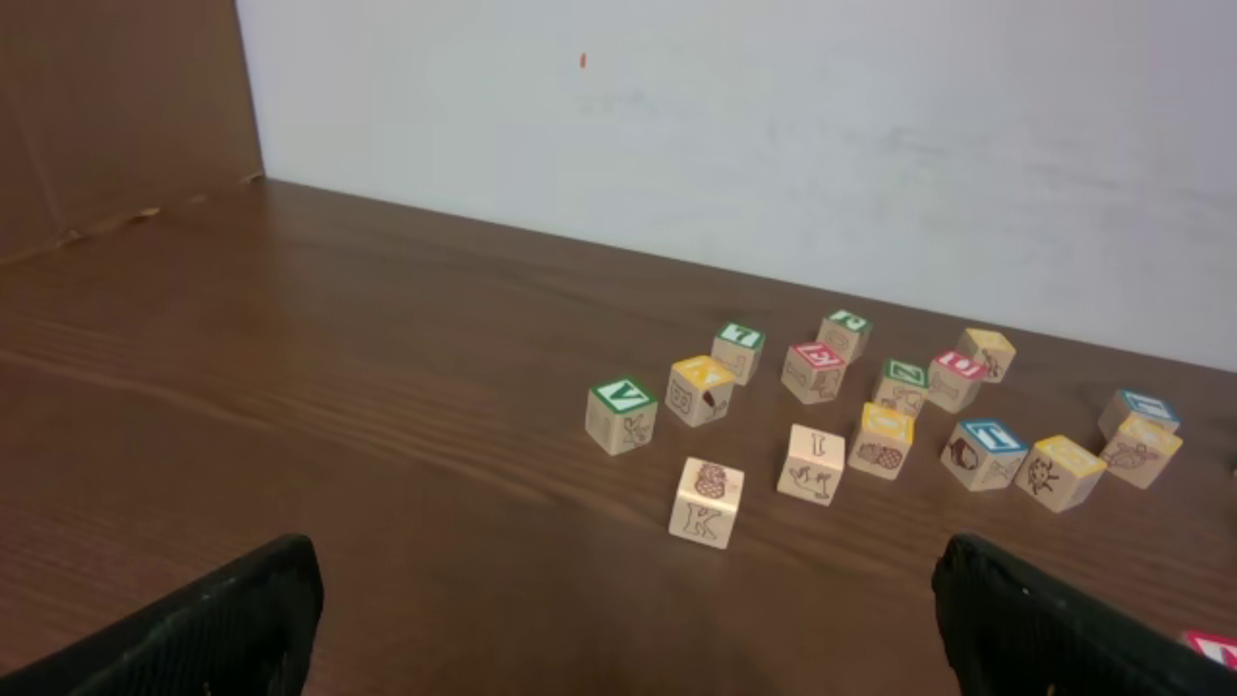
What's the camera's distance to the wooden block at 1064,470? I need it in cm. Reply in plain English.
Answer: Roughly 35.9 centimeters from the viewpoint.
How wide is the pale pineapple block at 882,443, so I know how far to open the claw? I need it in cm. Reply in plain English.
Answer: The pale pineapple block at 882,443: about 3.0 centimeters.
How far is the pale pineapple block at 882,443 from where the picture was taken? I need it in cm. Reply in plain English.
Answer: Its depth is about 36.7 centimeters.
